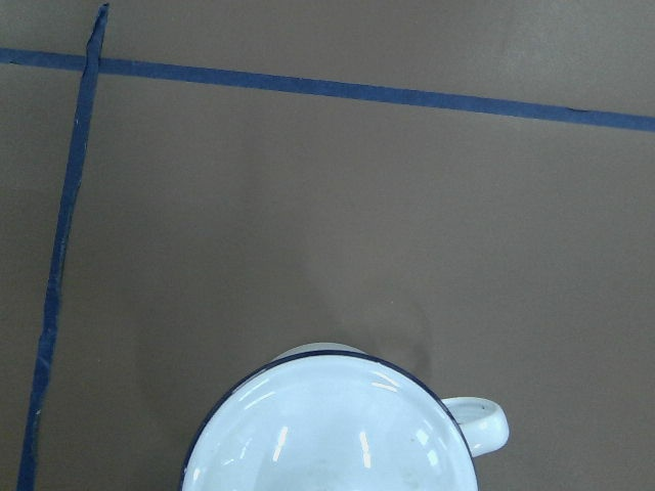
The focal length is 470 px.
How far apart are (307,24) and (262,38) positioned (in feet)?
0.10

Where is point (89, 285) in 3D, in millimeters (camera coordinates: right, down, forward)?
(-141, 23, 281)

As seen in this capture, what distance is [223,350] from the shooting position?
0.28m

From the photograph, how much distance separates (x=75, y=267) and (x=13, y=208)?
0.05m

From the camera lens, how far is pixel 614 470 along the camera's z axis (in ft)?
0.91

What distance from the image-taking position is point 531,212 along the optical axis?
0.29 m

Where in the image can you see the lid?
[337,429]

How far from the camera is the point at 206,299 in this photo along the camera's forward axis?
11.10 inches

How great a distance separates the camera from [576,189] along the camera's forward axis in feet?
0.96

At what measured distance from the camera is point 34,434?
27.1 centimetres

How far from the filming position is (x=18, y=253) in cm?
28.1

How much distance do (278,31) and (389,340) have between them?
0.20m

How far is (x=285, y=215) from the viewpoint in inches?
11.33

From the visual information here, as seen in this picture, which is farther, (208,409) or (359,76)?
(359,76)

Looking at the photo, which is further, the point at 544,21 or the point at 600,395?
the point at 544,21

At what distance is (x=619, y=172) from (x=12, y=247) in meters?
0.37

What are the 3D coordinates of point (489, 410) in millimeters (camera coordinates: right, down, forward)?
(74, 75, 218)
